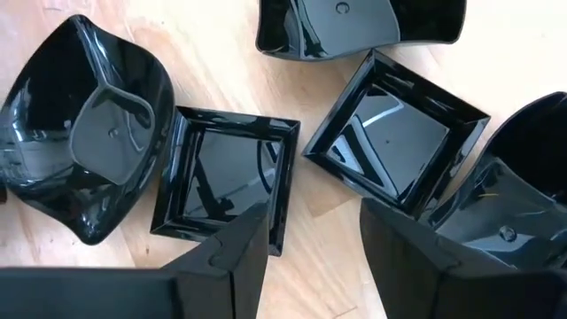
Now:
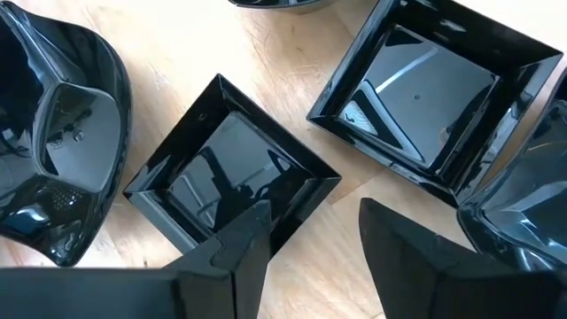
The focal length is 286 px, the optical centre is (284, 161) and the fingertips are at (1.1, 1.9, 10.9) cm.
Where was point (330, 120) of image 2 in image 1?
[319, 157]
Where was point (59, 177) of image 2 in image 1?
[89, 166]
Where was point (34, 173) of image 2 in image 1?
[72, 159]
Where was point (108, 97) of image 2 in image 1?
[146, 104]
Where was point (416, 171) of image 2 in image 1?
[387, 201]
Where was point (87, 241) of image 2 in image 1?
[113, 224]
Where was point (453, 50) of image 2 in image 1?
[415, 107]
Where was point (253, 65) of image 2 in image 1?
[265, 96]
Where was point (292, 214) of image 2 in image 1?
[280, 221]
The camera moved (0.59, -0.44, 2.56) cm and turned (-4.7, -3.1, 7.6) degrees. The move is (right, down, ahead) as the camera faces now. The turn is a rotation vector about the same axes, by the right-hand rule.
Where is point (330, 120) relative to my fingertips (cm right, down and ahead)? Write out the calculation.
Match in image 1: (319, 157)
Lens distortion: small
Without the rotation = (319, 157) rotated by (4.7, 3.1, -7.6) degrees = (333, 128)
Disparity in y = 128 − 120 = 8 px, too small to triangulate
Depth ≈ 11.3 cm
Right of the camera = (x − centre x) × depth / focal length = (330 − 284) × 11.3 / 286 = 1.8 cm
Down from the camera = (y − centre y) × depth / focal length = (120 − 161) × 11.3 / 286 = -1.6 cm
Offset = (right, down, depth) − fingertips = (1.8, -1.6, 11.3) − (1.1, 1.9, 10.9) = (0.7, -3.5, 0.4) cm
Between the fingers? no
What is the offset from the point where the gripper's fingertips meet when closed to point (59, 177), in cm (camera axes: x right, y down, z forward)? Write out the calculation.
Match in image 1: (89, 166)
Lens distortion: small
Without the rotation = (89, 166) rotated by (4.7, 3.1, -7.6) degrees = (112, 167)
Disparity in x = 112 − 59 = 53 px
Pixels from centre = 112 − 284 = -172 px
Depth = (focal length × move right − pixels from centre × move ahead) / disparity = (286 × 0.59 − (-172) × 2.56) / 53 = (168.74 − (-440.32)) / 53 = 609.06 / 53 = 11.5 cm
Right of the camera ≈ -9.2 cm
Down from the camera ≈ 0.7 cm
Offset = (right, down, depth) − fingertips = (-9.2, 0.7, 11.5) − (1.1, 1.9, 10.9) = (-10.3, -1.2, 0.6) cm
Between the fingers? no
